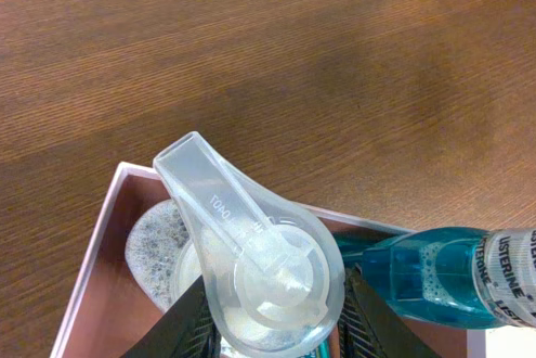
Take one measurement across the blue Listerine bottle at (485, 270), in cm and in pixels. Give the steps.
True span ≈ 3.3 cm
Edge pixels: (485, 231), (485, 328)
Span in pixels = 328 - 231 = 97 px
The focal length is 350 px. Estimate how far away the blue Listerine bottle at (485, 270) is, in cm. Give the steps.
Distance from the camera = focal length × true span / span in pixels = 350 × 3.3 / 97 = 11.9 cm
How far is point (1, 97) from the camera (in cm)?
23.6
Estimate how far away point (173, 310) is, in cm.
7.1
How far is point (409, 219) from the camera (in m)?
0.288
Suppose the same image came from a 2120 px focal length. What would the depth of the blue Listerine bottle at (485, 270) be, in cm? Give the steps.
Distance from the camera = focal length × true span / span in pixels = 2120 × 3.3 / 97 = 72.1 cm
